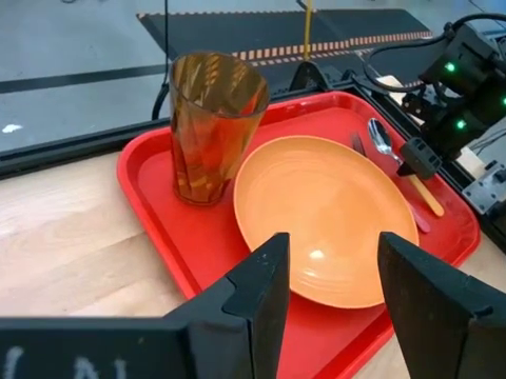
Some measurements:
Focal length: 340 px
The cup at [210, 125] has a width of 8cm.
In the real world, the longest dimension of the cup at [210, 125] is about 16cm.
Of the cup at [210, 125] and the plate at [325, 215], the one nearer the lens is the cup.
